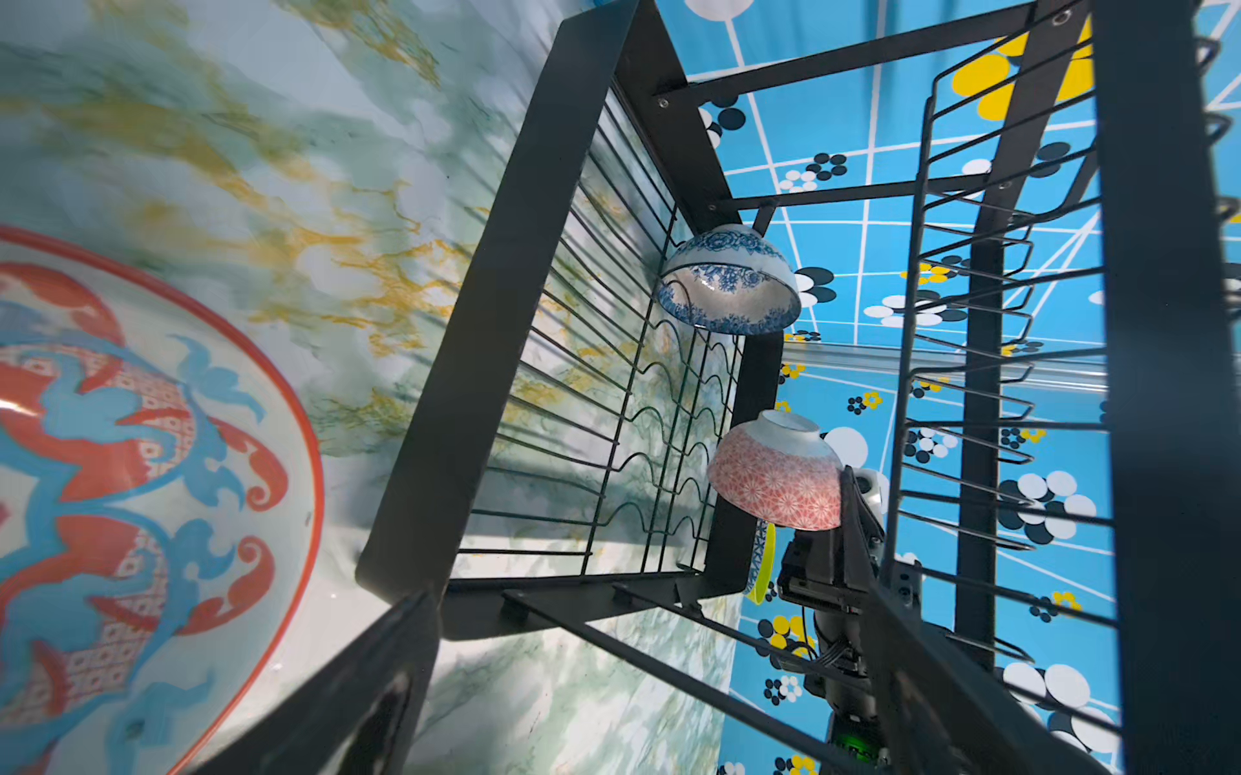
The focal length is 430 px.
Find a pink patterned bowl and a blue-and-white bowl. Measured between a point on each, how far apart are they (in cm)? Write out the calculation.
Pink patterned bowl: at (773, 469), depth ≈ 33.4 cm
Blue-and-white bowl: at (726, 286), depth ≈ 38.0 cm
Offset in the image plane ≈ 14.2 cm
Depth offset = 38.0 - 33.4 = 4.6 cm
Total distance = √(offset in the image plane² + depth offset²) = √(14.2² + 4.6²) = 14.9 cm
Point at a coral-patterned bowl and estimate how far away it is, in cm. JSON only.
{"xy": [161, 477], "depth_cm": 12.2}
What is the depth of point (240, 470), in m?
0.12
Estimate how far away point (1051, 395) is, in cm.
71.2
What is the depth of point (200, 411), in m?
0.11
